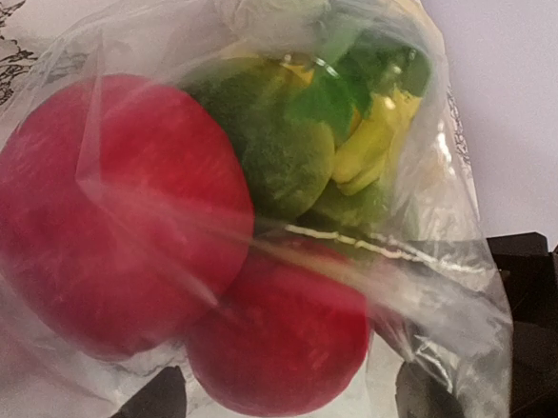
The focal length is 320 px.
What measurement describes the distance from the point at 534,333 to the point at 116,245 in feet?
0.457

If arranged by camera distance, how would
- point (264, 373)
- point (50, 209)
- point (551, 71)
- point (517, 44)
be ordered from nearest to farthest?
point (50, 209) < point (264, 373) < point (551, 71) < point (517, 44)

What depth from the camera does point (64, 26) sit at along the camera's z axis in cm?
11.3

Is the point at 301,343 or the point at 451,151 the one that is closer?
the point at 301,343

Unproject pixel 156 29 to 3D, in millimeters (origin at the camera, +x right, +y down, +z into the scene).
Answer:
(-62, -90, 137)

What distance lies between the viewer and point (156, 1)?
14.4 centimetres

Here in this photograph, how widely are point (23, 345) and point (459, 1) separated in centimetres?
73.4

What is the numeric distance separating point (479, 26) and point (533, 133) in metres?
0.221

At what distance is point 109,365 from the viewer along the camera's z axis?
11.4 cm

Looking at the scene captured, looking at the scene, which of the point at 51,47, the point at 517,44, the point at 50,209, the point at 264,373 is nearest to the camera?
the point at 50,209

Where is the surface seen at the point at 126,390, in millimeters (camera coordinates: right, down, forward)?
(-68, 80, 116)

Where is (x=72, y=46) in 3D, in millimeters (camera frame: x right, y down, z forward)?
(-96, -76, 115)

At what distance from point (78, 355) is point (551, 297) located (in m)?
0.203

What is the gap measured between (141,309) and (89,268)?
17mm

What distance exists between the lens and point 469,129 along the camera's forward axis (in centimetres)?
50.2

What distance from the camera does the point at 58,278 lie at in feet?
0.223

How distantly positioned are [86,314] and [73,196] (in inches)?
1.20

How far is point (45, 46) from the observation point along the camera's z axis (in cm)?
10.7

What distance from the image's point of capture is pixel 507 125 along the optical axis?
461mm

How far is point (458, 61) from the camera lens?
0.493 meters

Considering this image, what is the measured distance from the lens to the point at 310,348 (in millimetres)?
91

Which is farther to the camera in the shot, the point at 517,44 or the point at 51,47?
the point at 517,44
